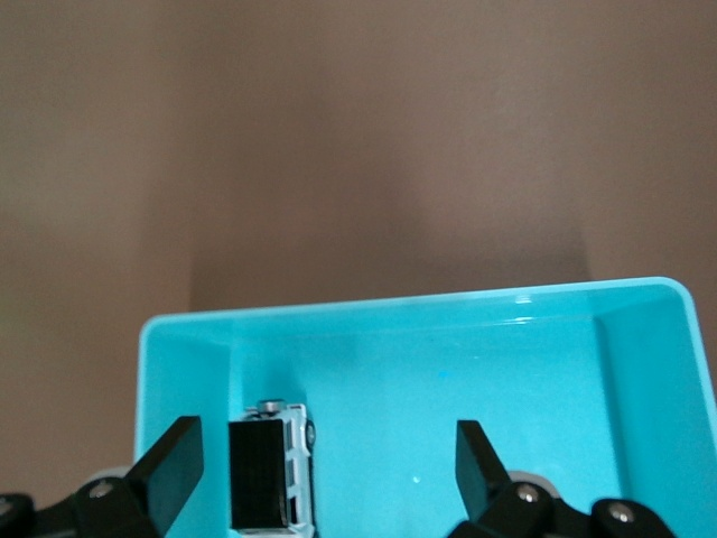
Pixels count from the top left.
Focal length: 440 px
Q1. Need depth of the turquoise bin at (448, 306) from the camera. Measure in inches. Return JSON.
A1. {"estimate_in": 10.4}

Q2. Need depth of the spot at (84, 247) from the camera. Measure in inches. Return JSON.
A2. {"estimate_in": 16.6}

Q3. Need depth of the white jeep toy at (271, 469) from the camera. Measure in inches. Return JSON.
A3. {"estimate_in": 11.7}

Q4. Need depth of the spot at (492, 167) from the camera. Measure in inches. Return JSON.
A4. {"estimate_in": 14.0}

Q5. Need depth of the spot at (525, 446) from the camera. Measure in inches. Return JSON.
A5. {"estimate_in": 12.2}

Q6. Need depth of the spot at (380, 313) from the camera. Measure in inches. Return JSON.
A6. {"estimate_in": 10.7}

